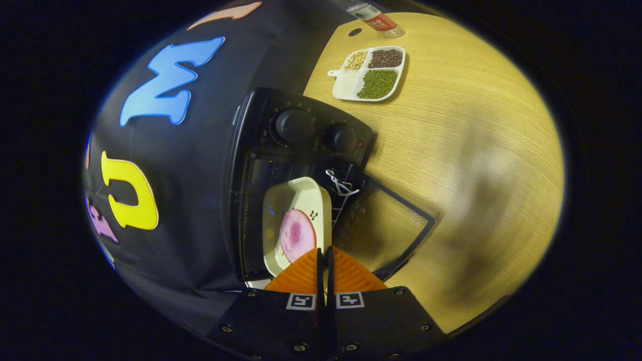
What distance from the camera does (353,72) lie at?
24.1 centimetres

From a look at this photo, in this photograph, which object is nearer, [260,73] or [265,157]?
[265,157]

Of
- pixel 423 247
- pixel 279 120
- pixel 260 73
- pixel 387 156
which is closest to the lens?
pixel 279 120

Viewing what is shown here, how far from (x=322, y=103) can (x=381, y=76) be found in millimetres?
153

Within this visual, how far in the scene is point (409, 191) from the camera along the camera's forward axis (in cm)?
19.4

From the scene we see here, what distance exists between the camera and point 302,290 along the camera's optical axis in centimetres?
7.6

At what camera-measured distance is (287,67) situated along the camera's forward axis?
339 mm

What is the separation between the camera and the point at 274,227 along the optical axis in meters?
0.21

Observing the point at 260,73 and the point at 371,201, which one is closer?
the point at 371,201

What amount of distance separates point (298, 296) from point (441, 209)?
188mm

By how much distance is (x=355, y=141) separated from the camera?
195 mm

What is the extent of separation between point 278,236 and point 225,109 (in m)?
0.38

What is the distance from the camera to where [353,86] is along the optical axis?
9.75 inches

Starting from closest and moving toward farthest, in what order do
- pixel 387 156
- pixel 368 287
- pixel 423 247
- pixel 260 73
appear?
pixel 368 287 < pixel 423 247 < pixel 387 156 < pixel 260 73

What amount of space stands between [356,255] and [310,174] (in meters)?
0.15

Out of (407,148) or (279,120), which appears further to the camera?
(407,148)

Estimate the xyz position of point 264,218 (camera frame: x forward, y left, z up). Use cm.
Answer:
(20.9, 8.1, -5.5)

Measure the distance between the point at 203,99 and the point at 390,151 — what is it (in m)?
0.45

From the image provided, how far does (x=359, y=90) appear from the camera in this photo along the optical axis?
239 mm

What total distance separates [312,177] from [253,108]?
0.394 feet

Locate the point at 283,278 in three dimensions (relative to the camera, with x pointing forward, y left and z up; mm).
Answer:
(88, 26, -72)

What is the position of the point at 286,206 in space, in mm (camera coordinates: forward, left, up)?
(194, 44, -32)

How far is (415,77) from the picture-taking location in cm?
16.2
